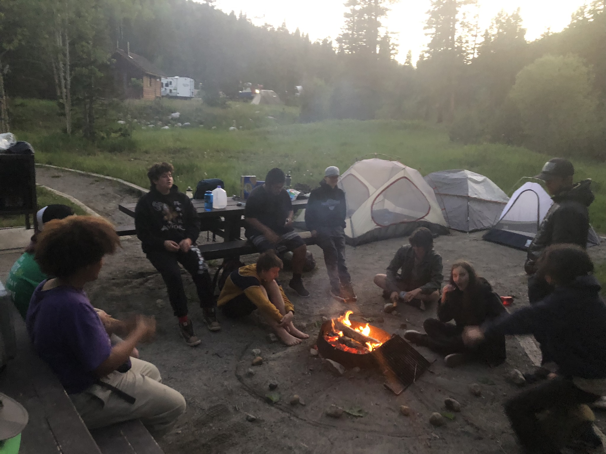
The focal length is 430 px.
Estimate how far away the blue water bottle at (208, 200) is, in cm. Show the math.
Endpoints: (208, 190), (208, 211)
True size ~ 26.6 cm
Size in the image = 211 - 190 = 21 px
Depth = focal length * true size / size in the image = 430 * 26.6 / 21 = 544.7 cm
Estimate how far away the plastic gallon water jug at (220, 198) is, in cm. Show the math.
Endpoints: (218, 185), (219, 208)
True size ~ 29.7 cm
Size in the image = sqrt((219 - 218)**2 + (208 - 185)**2) = 23 px
Depth = focal length * true size / size in the image = 430 * 29.7 / 23 = 555.3 cm
